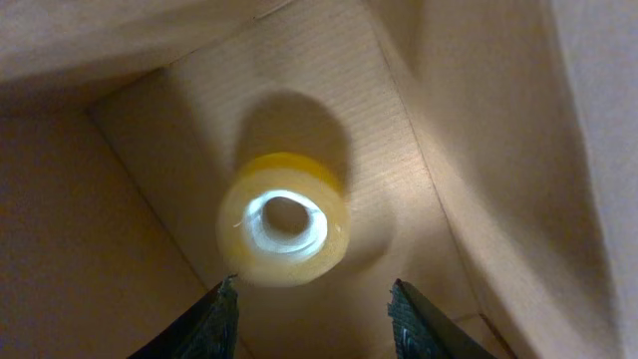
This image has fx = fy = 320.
Measured along the approach axis, the fingertips are short of the yellow tape roll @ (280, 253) by 5 centimetres.
Measured against the claw, the yellow tape roll lies left.
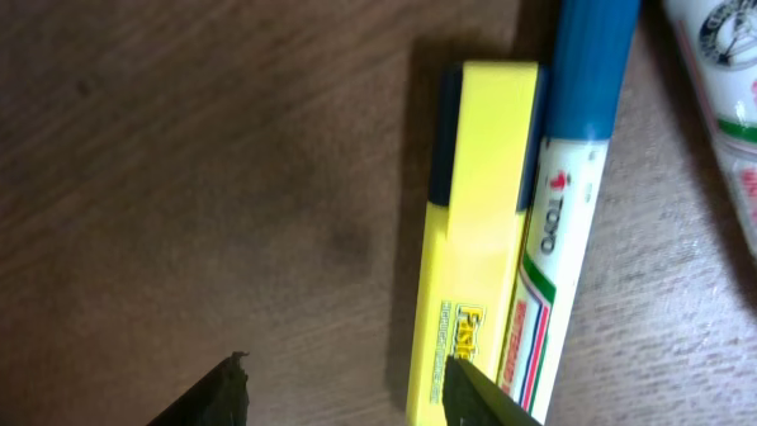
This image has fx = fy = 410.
Measured along the approach axis, the fingertips are short of the marker @ (597, 20) by 2 centimetres.
Measured against the claw, the marker @ (597, 20) lies right.
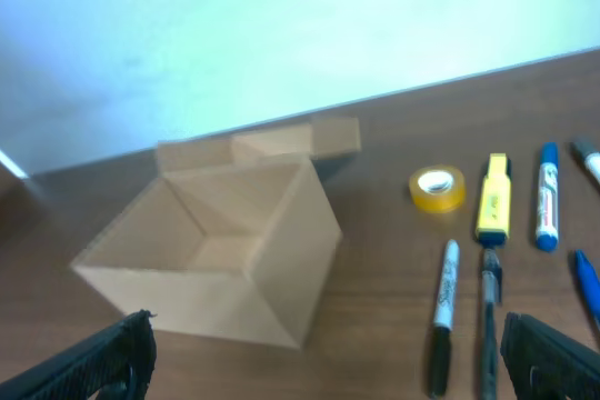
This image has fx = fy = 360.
Measured along the approach axis, the fingertips are short of the yellow highlighter by 23 centimetres.
Measured against the claw, the yellow highlighter lies right.
